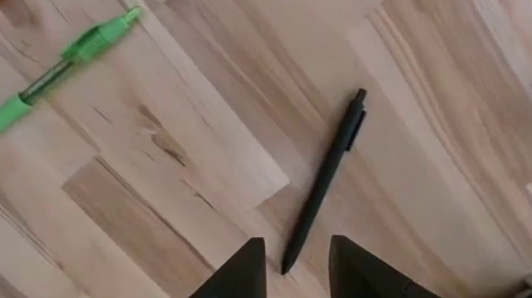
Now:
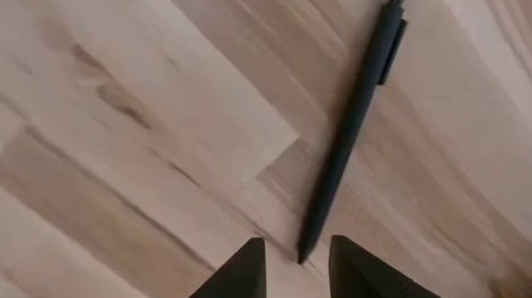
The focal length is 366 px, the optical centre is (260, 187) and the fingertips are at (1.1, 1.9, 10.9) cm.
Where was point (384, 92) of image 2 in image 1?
[349, 156]
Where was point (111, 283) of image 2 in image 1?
[138, 279]
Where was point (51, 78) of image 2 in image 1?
[121, 125]
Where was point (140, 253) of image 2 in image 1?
[164, 257]
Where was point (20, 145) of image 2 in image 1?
[91, 168]
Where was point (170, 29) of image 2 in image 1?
[209, 103]
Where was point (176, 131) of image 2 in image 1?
[203, 169]
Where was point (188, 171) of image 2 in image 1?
[208, 198]
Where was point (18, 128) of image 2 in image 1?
[92, 157]
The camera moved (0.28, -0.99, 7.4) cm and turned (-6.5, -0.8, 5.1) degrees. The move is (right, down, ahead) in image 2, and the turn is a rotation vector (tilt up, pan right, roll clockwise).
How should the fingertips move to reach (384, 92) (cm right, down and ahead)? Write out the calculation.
Match in image 1: (349, 156)
Lens distortion: small
Without the rotation = (349, 156) rotated by (6.5, 0.8, -5.1) degrees = (351, 105)
Shift in x = 351 - 384 = -33 px
Pixels from centre = 351 - 260 = 91 px
Depth = (focal length × move right - pixels from centre × move ahead) / shift = (366 × 0.28 - 91 × 7.4) / (-33) = (102.48 - 673.4) / (-33) = -570.92 / (-33) = 17.3 cm
Right of the camera = (x - centre x) × depth / focal length = (384 - 260) × 17.3 / 366 = 5.9 cm
Down from the camera = (y - centre y) × depth / focal length = (92 - 187) × 17.3 / 366 = -4.5 cm
Offset = (right, down, depth) - fingertips = (5.9, -4.5, 17.3) - (1.1, 1.9, 10.9) = (4.8, -6.4, 6.4) cm
Between the fingers? no
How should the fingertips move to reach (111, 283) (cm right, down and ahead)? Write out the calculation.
Match in image 1: (138, 279)
Lens distortion: small
Without the rotation = (138, 279) rotated by (6.5, 0.8, -5.1) degrees = (153, 246)
Shift in x = 153 - 111 = 42 px
Pixels from centre = 153 - 260 = -107 px
Depth = (focal length × move right - pixels from centre × move ahead) / shift = (366 × 0.28 - (-107) × 7.4) / 42 = (102.48 - (-791.8)) / 42 = 894.28 / 42 = 21.3 cm
Right of the camera ≈ -8.8 cm
Down from the camera ≈ 5.7 cm
Offset = (right, down, depth) - fingertips = (-8.8, 5.7, 21.3) - (1.1, 1.9, 10.9) = (-9.9, 3.8, 10.4) cm
Between the fingers? no
